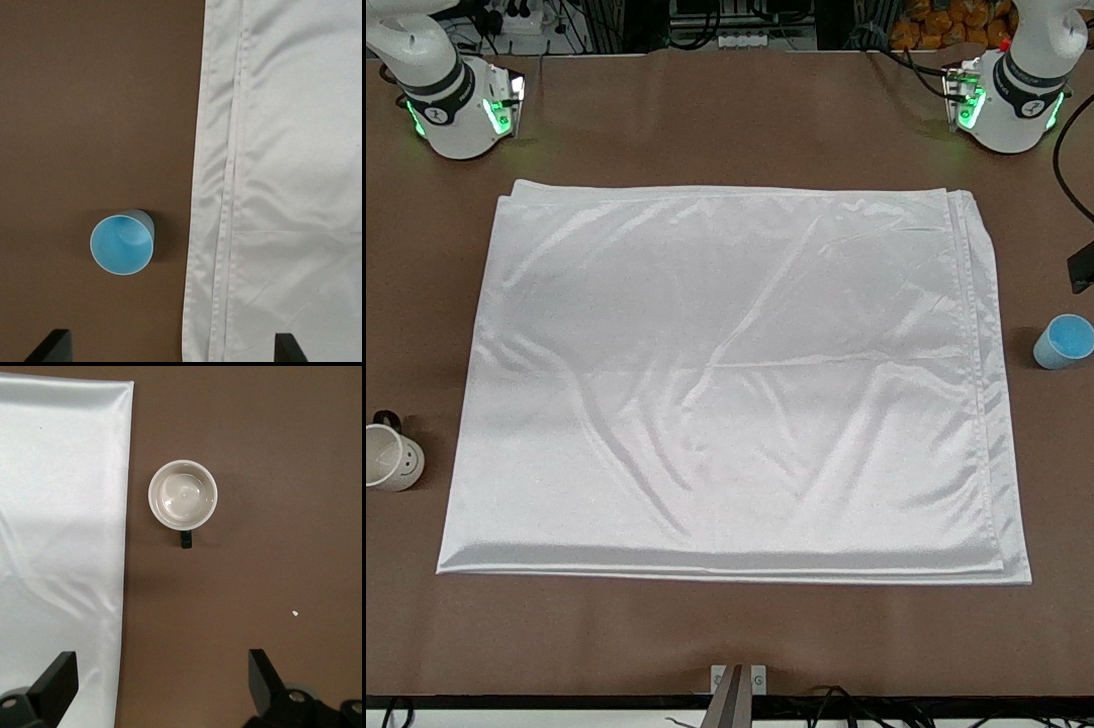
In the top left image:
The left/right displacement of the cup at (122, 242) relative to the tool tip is 9 centimeters left.
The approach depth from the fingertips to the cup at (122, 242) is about 33 centimeters.
